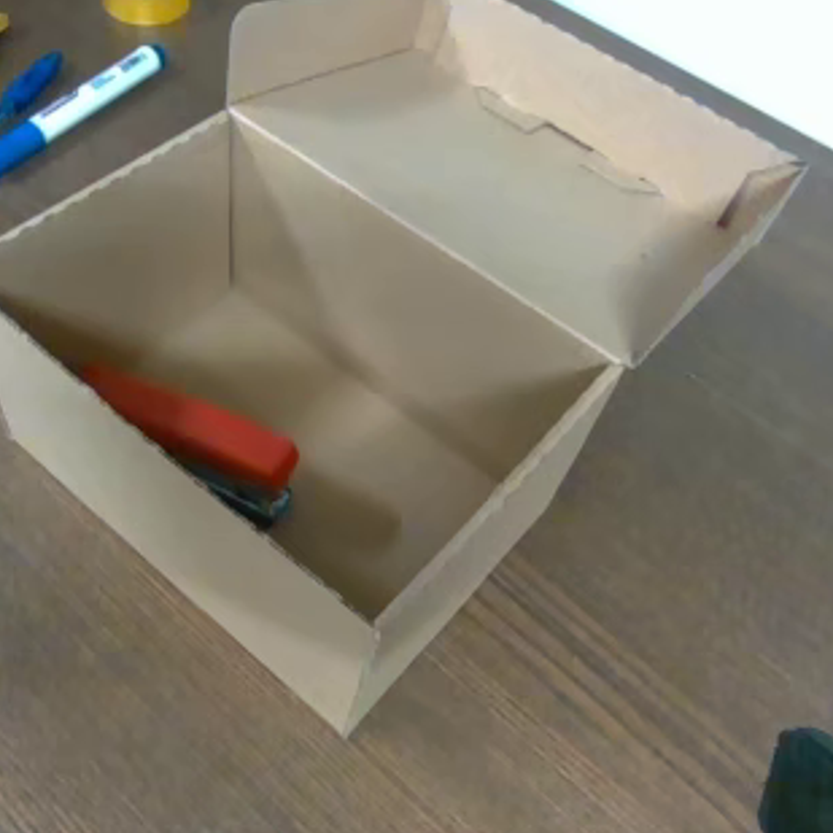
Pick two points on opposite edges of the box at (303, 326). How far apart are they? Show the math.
True size ≈ 29.5 cm
Opposite edges: (120, 533), (564, 33)
Size in pixels = √((564 − 120)² + (533 − 33)²) = 669 px
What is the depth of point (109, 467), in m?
0.314
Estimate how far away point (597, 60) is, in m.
0.389
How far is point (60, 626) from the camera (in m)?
0.333
